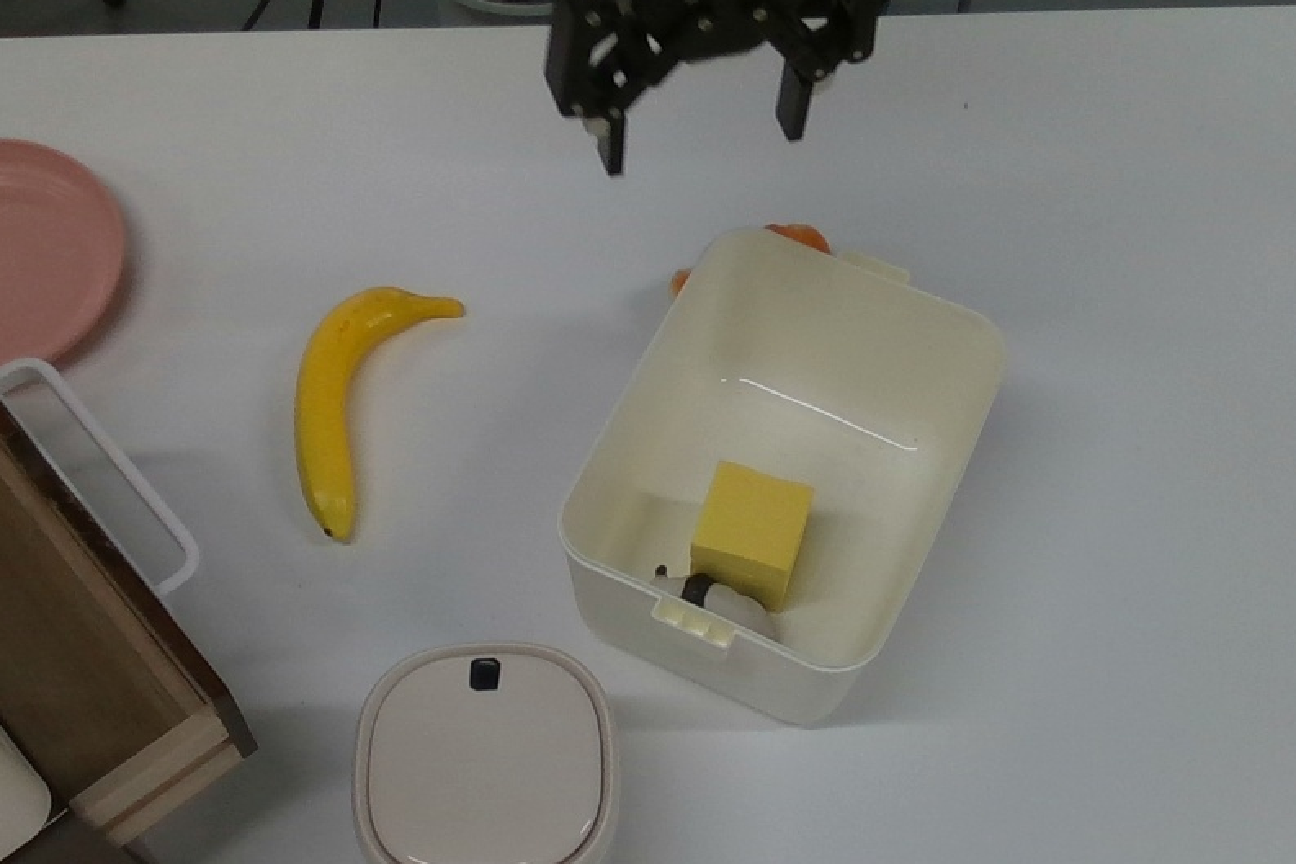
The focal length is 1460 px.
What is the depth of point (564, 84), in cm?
63.8
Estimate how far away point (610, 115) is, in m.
0.660
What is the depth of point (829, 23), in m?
0.681
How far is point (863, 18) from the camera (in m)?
0.660
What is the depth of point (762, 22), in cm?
63.2
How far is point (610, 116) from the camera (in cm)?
66.1
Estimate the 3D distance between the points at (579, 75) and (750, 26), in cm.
7.7
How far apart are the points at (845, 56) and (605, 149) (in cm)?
11.9
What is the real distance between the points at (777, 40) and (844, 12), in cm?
3.6
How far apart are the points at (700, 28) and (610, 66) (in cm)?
5.4
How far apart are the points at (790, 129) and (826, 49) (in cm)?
4.6
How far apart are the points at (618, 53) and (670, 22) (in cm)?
3.4
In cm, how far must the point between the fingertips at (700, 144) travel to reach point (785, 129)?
4.3
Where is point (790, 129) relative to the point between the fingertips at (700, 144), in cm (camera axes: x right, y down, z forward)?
4.4, -0.7, -0.1
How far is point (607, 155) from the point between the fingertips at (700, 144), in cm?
5.2
